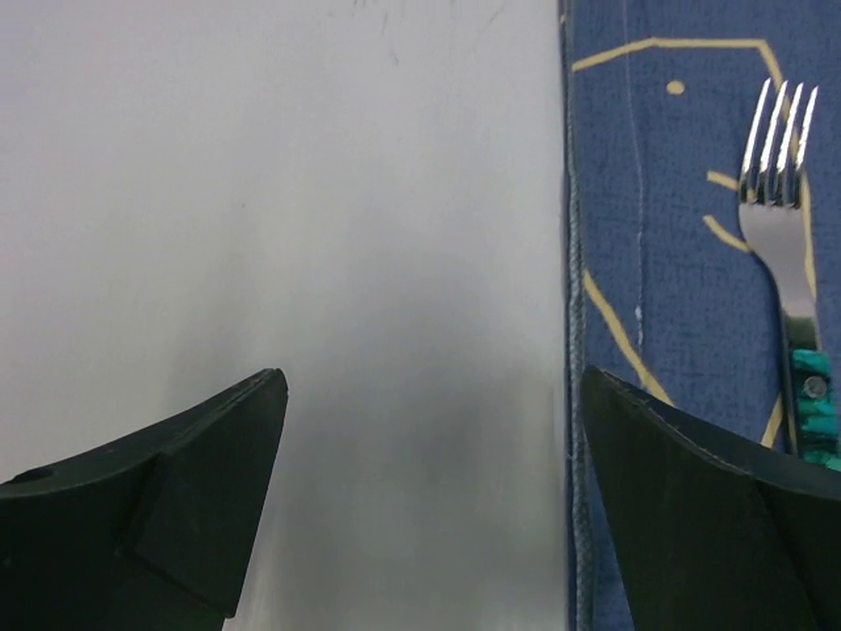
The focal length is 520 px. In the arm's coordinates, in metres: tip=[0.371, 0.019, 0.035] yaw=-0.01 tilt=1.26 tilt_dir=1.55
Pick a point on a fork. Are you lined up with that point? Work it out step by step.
Fork: at (769, 187)
Spot straight below the gripper: (428, 395)
Gap right in the image ≈ 0.127 m
Gap up in the image ≈ 0.078 m
Image right, in the arm's axes = (cos(yaw), sin(yaw)) = (cos(-0.01), sin(-0.01)) = (1.000, -0.010)
Image up, in the arm's axes = (-sin(yaw), cos(yaw)) = (0.010, 1.000)
Move = gap right × image right + gap up × image up = 0.127 × (1.000, -0.010) + 0.078 × (0.010, 1.000) = (0.128, 0.077) m
Target = tip + move = (0.371, 0.019) + (0.128, 0.077) = (0.499, 0.096) m
Distance to move = √(0.128² + 0.077²) = 0.149 m
Lined up (within 0.02 m)? 0.149 ≥ 0.02, so no
